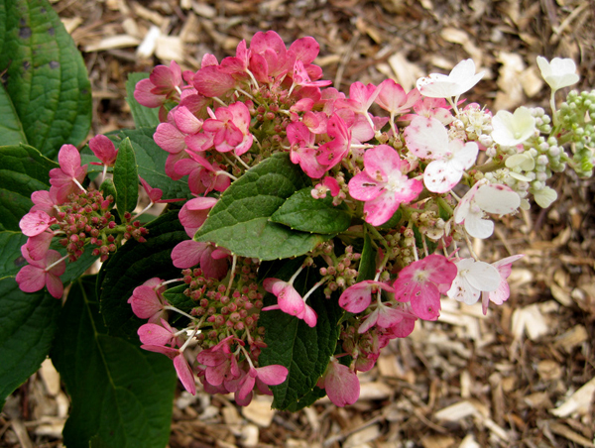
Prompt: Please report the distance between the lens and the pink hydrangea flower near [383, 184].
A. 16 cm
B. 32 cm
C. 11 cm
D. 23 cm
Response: D.

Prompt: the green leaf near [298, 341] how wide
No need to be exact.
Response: 3 cm.

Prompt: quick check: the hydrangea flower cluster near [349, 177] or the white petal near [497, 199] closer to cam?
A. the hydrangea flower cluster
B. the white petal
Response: B.

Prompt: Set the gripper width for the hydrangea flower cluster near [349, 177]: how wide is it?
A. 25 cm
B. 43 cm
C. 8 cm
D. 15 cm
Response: D.

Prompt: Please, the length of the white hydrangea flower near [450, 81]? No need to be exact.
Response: 3 cm.

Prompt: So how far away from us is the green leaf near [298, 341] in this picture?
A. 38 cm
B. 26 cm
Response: B.

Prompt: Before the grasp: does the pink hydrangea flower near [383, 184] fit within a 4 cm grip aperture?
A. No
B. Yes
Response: B.

